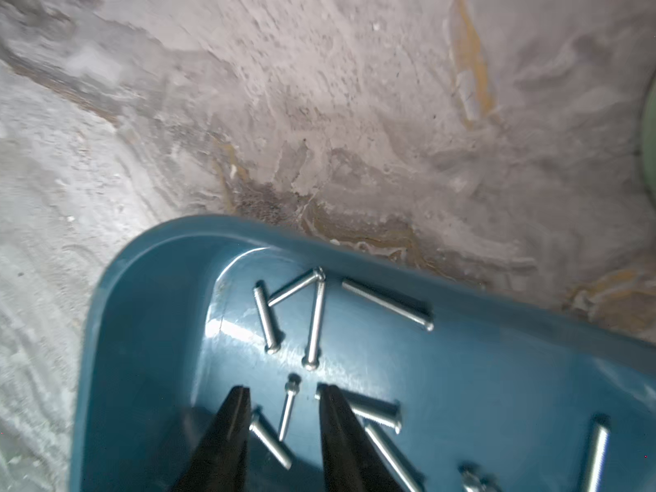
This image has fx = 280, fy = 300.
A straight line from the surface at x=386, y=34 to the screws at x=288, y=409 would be 178 mm long.
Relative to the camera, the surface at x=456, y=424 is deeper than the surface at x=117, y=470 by 37 mm.
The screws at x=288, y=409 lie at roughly 150 mm from the camera.
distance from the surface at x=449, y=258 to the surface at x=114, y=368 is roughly 146 mm
